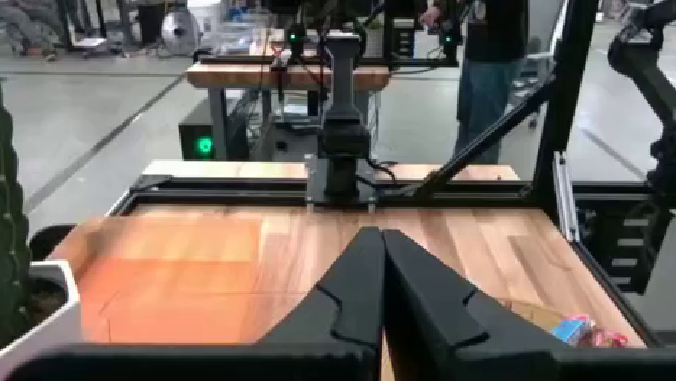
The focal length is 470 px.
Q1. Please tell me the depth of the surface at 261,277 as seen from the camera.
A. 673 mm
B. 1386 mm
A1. A.

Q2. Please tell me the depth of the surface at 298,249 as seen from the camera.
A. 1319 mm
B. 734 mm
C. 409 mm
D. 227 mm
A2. B.

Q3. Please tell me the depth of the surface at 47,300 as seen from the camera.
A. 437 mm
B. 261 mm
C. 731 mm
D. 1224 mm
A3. A.

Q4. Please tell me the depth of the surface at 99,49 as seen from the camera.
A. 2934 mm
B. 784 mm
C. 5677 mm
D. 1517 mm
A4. C.

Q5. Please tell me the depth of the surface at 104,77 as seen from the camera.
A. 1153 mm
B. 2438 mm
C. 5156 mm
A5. C.

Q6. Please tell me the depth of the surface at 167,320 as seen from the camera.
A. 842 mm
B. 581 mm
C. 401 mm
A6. B.

